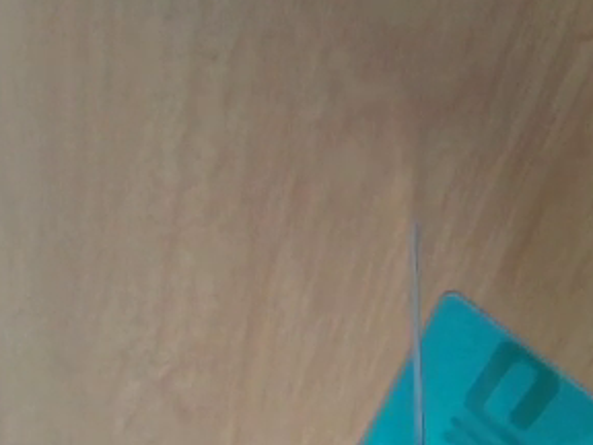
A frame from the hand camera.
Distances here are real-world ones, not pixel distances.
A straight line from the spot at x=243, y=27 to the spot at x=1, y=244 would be 13.9 centimeters long.
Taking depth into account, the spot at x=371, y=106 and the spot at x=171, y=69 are 5.1 centimeters apart.
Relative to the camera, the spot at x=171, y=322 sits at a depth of 21.7 centimeters.
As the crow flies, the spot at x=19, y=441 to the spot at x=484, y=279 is 24.2 centimeters.
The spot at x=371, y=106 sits 14.4 centimeters from the camera.
